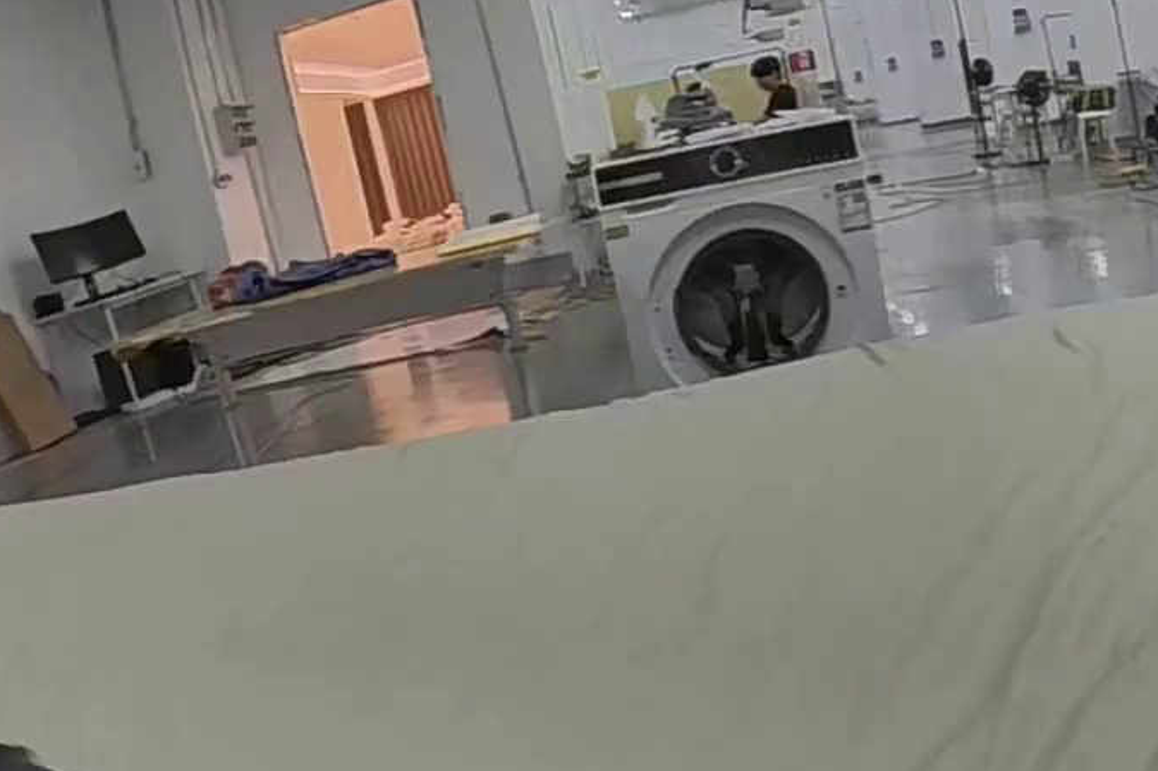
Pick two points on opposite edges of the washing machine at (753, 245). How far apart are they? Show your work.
Real span ≈ 59.3 cm
Edges: (611, 279), (872, 218)
Span in pixels = √((872 - 611)² + (279 - 218)²) = 268 px
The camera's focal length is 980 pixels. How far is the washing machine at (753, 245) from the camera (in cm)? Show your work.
Depth = focal length × real span / span in pixels = 980 × 59.3 / 268 = 216.8 cm
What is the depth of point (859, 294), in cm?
208.6
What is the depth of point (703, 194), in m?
2.067
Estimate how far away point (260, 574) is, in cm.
88.1
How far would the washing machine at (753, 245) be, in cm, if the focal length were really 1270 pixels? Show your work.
Depth = focal length × real span / span in pixels = 1270 × 59.3 / 268 = 281.0 cm
